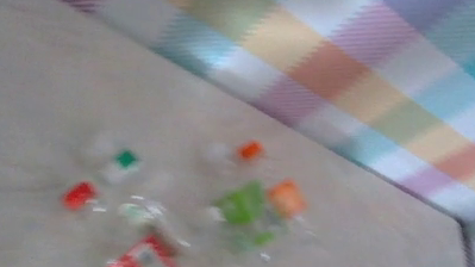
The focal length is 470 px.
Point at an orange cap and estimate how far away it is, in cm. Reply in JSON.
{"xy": [81, 192], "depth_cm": 44.9}
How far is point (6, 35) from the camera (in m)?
0.515
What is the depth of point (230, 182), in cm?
63.3
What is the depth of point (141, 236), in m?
0.514
